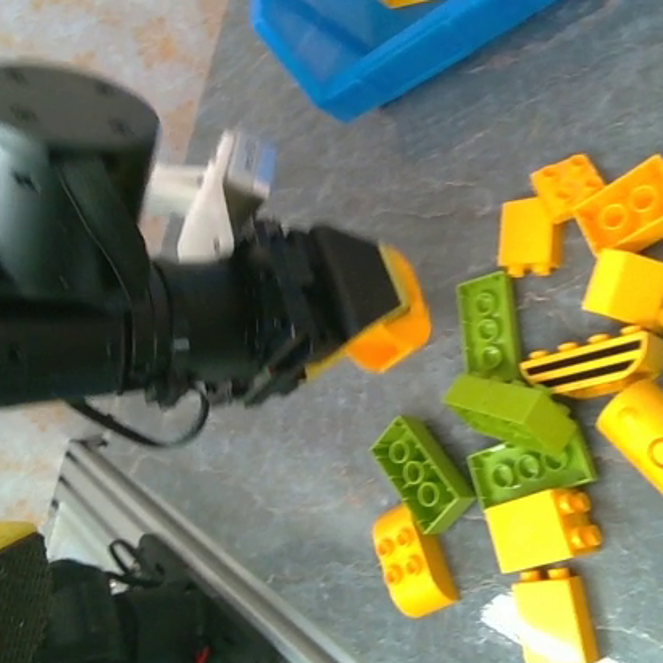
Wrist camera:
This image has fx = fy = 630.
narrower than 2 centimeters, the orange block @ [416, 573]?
no

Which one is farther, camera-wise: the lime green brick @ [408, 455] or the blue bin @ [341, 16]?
the blue bin

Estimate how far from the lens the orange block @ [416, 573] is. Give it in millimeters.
352 millimeters

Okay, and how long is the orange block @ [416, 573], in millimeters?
60 millimeters

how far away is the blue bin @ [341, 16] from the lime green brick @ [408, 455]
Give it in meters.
0.325 meters

